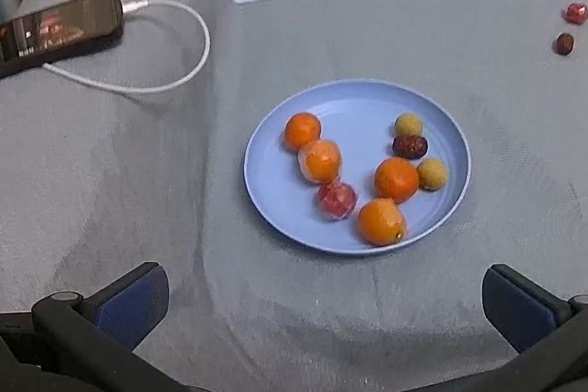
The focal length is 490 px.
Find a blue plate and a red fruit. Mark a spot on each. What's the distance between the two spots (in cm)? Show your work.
Blue plate: at (446, 134), depth ≈ 43.9 cm
Red fruit: at (338, 198), depth ≈ 39.2 cm
Difference across the image ≈ 11.4 cm
Depth difference = 43.9 - 39.2 = 4.7 cm
Straight-line distance = √(difference across the image² + depth difference²) = √(11.4² + 4.7²) = 12.3 cm
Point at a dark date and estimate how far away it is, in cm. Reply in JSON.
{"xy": [565, 43], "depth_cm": 52.4}
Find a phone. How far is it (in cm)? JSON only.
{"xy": [34, 38], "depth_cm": 33.2}
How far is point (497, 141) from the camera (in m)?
0.45
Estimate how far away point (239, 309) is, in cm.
36.2
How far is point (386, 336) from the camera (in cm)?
34.4
